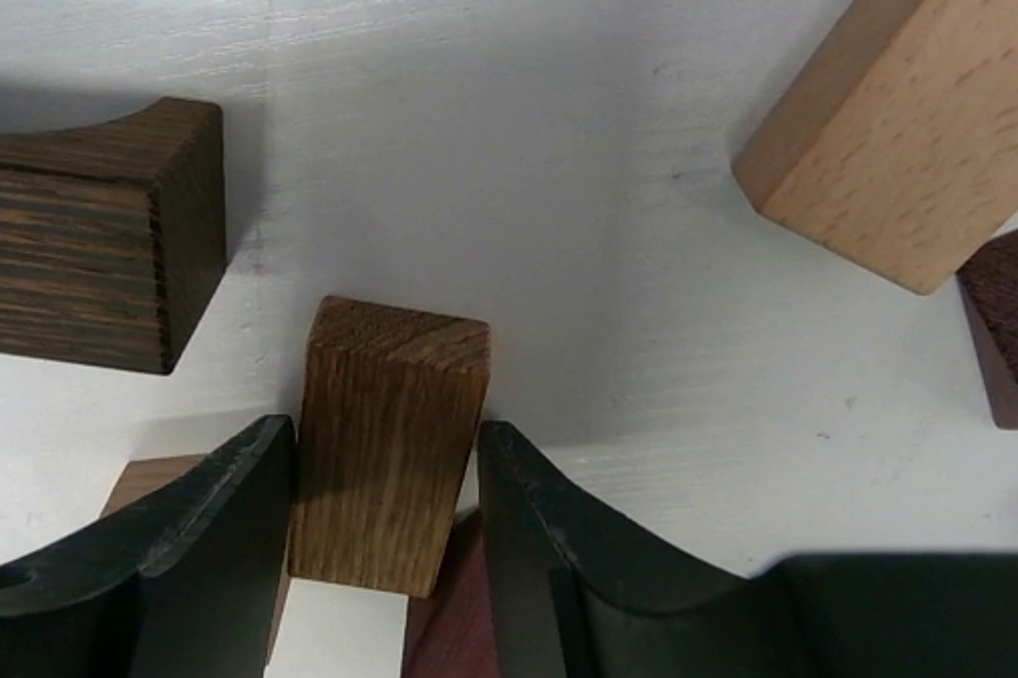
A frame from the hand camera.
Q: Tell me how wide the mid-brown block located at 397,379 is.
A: 2.9 cm
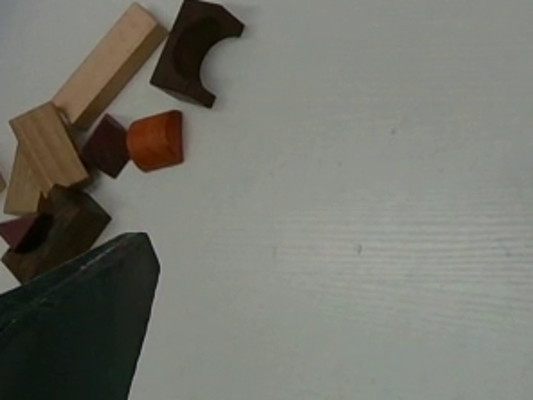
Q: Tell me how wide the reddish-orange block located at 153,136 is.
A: 3.2 cm
